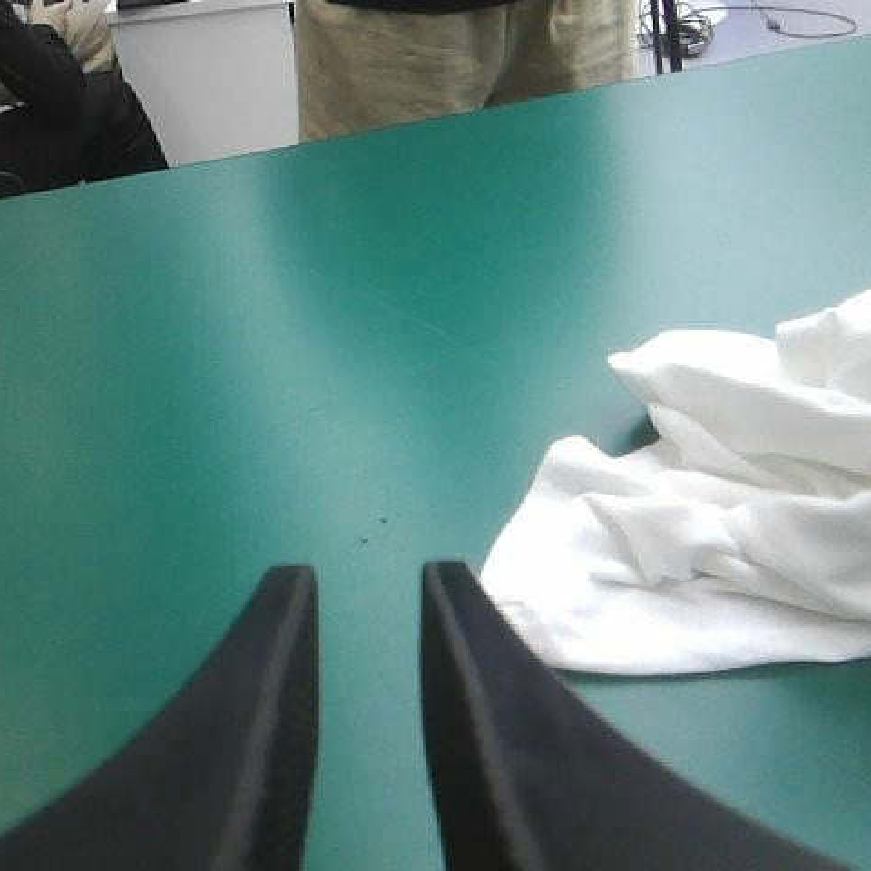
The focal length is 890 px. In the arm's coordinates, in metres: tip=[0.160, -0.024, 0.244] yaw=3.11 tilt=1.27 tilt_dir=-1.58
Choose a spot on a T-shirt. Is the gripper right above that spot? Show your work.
T-shirt: pixel (732, 492)
Where the gripper would land: below the picture
Gap right in the picture: about 0.130 m
Gap up in the picture: about 0.174 m
Picture right, in the arm's axes = (cos(yaw), sin(yaw)) = (cos(3.11), sin(3.11)) = (-1.000, 0.032)
Picture up, in the arm's axes = (-sin(yaw), cos(yaw)) = (-0.032, -1.000)
Move = gap right * picture right + gap up * picture up = 0.130 * (-1.000, 0.032) + 0.174 * (-0.032, -1.000) = (-0.136, -0.170) m
New position = tip + move = (0.160, -0.024) + (-0.136, -0.170) = (0.024, -0.194) m
Length of the move = sqrt((-0.136)^2 + (-0.170)^2) = 0.218 m
Lined up (within 0.02 m)? 0.218 >= 0.02, so no
